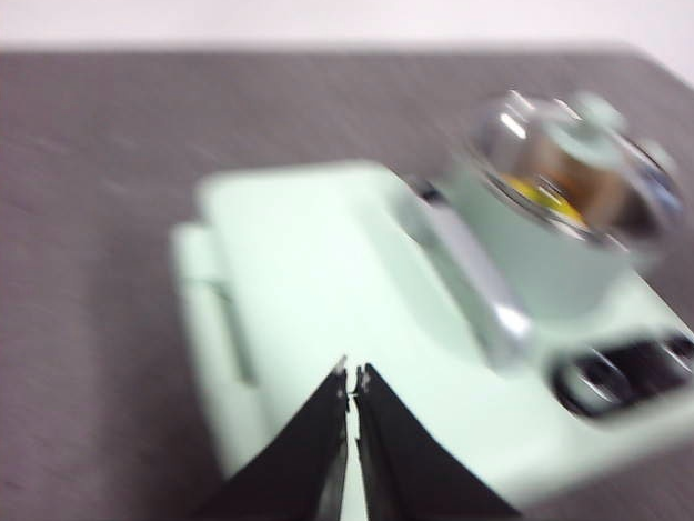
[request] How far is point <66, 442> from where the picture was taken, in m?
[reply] 0.315 m
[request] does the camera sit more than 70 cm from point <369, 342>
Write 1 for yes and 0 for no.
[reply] 0
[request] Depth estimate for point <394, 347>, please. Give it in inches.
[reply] 11.8 in
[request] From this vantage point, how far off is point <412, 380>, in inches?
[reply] 11.2 in
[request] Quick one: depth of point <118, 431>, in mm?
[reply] 325 mm
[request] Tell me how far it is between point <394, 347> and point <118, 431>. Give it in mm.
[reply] 185 mm
